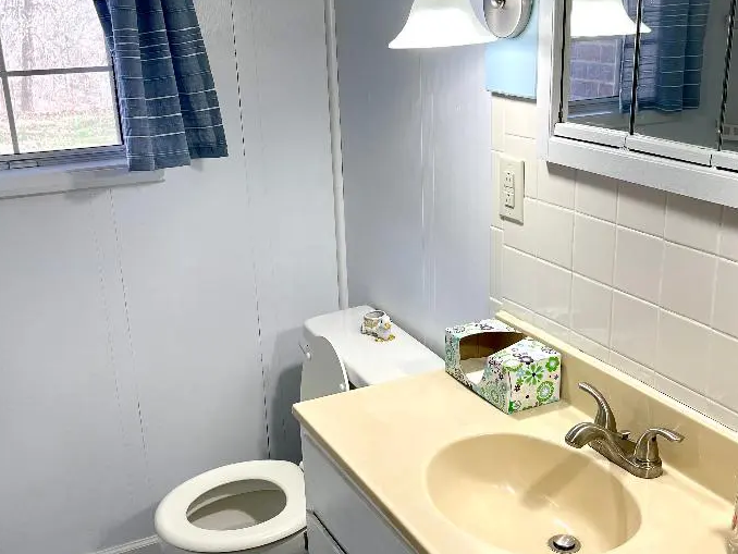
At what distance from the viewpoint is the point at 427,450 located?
4.87 feet

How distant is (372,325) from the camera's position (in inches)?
89.6

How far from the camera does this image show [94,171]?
229 cm

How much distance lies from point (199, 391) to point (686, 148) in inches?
66.8

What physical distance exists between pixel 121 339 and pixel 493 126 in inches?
49.4

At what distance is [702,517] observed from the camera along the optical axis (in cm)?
128

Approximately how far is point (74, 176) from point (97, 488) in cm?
90

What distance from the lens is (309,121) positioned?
2.50 m

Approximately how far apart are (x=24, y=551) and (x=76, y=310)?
0.72m

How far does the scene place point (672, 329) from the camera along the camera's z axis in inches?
55.1

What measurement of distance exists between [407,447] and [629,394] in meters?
0.39

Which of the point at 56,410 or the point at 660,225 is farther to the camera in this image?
the point at 56,410

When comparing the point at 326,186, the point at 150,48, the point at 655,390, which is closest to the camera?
the point at 655,390

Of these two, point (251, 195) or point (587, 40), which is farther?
point (251, 195)

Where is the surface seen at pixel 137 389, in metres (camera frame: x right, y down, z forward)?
(-0.66, 0.32, 2.49)

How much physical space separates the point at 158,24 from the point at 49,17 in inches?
13.4

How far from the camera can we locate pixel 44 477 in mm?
2434

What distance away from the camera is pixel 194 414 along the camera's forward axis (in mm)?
2589

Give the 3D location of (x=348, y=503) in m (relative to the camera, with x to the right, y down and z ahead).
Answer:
(-0.04, 0.40, 1.51)

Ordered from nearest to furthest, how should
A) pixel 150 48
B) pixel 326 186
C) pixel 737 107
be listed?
pixel 737 107, pixel 150 48, pixel 326 186

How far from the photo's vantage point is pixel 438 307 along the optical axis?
6.98 feet

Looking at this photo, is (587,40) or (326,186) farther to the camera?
(326,186)

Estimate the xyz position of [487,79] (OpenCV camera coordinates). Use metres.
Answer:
(0.24, -0.39, 1.74)
